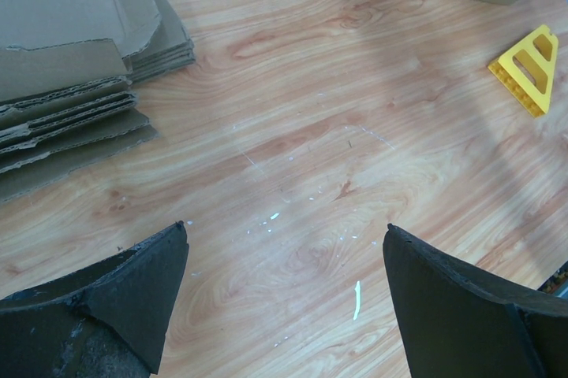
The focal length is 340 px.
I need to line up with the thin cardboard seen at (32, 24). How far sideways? 15.5cm left.
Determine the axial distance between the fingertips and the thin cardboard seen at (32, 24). 12.8cm.
